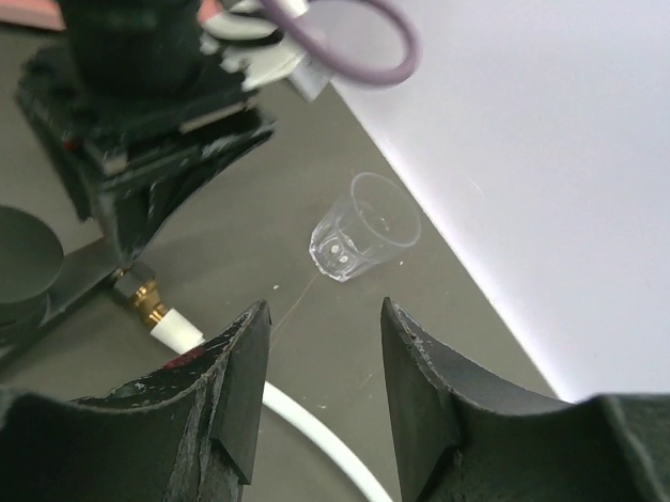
- As seen in the photo, which lies farther from the camera: the spot at column 658, row 324 or the spot at column 405, row 222?
= spot at column 658, row 324
- Can you tell how far the spot at column 157, row 441 is from the camera in m?
= 0.060
- What is the depth value of the spot at column 533, row 44 in m?
= 0.497
